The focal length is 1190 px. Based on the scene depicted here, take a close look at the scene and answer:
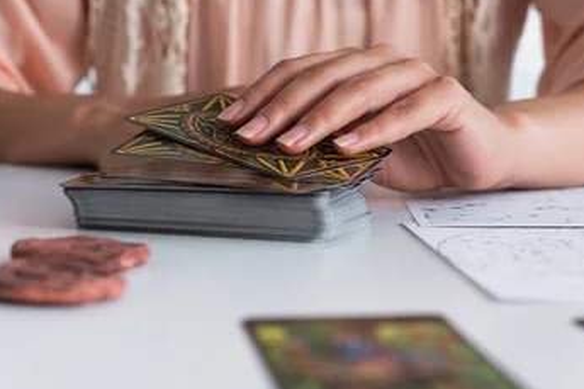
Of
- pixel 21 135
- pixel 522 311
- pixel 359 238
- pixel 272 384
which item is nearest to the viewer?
pixel 272 384

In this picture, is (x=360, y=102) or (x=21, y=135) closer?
(x=360, y=102)

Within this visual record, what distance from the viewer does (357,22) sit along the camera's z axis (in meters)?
1.38

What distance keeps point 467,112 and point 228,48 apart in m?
0.61

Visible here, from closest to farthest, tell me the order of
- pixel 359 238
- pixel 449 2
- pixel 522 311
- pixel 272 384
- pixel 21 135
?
pixel 272 384
pixel 522 311
pixel 359 238
pixel 21 135
pixel 449 2

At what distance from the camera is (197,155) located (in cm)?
74

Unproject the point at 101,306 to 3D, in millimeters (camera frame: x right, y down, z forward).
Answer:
(-85, 50, 538)

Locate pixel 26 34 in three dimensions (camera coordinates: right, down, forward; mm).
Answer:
(-306, -184, 1381)

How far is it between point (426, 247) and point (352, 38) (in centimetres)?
73

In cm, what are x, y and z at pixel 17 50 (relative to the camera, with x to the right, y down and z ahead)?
(-32, -17, 138)

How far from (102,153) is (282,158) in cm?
35

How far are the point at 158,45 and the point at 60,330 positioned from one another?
0.91 metres

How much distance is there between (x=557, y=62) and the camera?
1.30 m

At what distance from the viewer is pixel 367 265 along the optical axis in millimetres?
634

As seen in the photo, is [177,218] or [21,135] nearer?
[177,218]

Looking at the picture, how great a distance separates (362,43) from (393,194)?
1.65 ft

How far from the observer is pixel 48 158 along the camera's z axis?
1.11m

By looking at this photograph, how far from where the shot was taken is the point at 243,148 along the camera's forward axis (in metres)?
0.74

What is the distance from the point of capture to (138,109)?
103 centimetres

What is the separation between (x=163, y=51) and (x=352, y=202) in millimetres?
686

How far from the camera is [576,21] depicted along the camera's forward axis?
4.07 feet

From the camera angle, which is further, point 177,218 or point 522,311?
point 177,218

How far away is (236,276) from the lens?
2.00 feet
